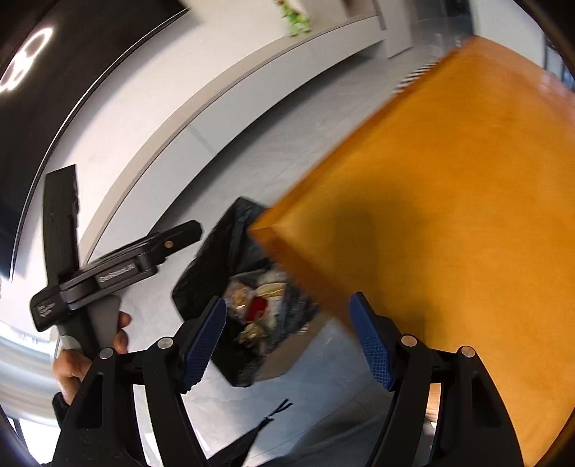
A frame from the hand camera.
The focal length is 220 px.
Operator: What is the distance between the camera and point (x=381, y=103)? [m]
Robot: 0.794 m.
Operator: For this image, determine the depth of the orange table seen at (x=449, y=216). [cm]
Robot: 12.9 cm.
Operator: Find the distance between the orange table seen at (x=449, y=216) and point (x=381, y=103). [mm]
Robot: 955 mm.
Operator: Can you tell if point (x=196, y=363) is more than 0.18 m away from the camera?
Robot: Nope.
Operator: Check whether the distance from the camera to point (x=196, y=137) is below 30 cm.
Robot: Nope.
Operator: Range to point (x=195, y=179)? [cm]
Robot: 108.5 cm.
